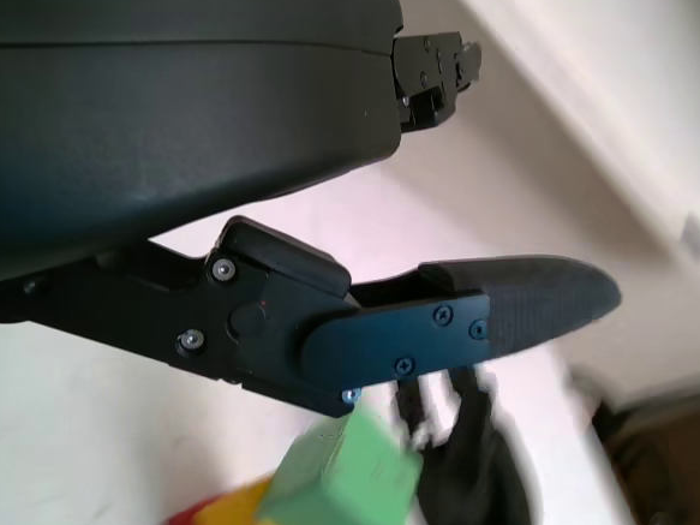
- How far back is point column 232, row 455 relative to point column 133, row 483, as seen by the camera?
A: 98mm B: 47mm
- B: 47mm
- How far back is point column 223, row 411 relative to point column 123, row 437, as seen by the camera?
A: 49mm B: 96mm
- A: 49mm
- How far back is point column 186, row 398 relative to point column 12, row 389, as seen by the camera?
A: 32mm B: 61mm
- B: 61mm
